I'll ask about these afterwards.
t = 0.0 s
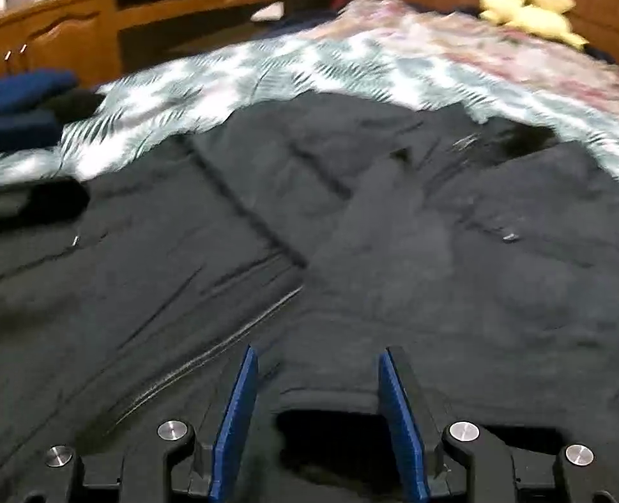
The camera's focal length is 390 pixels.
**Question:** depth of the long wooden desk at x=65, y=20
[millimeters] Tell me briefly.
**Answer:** It's about 900 mm away.

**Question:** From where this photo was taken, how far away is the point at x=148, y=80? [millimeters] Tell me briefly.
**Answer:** 629 mm or so.

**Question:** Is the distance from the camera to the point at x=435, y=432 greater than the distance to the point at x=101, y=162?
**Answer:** no

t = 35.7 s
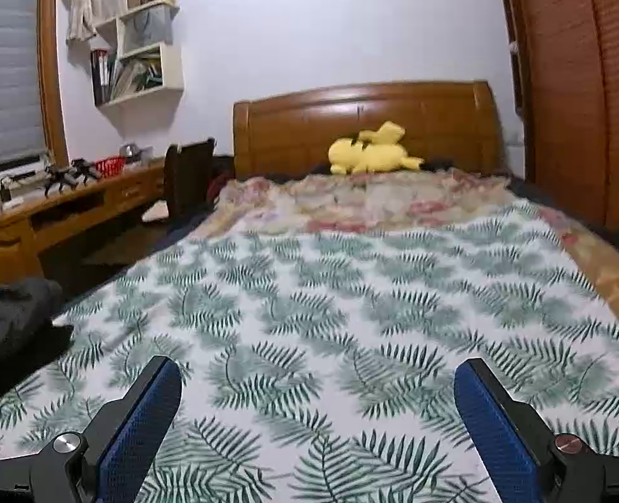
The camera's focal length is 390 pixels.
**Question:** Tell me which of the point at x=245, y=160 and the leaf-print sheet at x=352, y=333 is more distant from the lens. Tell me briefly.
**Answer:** The farther one is the point at x=245, y=160.

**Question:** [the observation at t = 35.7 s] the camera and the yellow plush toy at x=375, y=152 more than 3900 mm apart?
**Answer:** no

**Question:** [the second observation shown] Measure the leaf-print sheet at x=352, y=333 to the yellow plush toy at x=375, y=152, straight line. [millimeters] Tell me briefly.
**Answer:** About 1323 mm, straight-line.

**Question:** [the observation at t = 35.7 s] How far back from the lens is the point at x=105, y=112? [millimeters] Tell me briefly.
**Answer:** Depth: 2092 mm.

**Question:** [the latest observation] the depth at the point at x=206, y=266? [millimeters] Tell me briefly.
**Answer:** The point at x=206, y=266 sits about 1008 mm away.

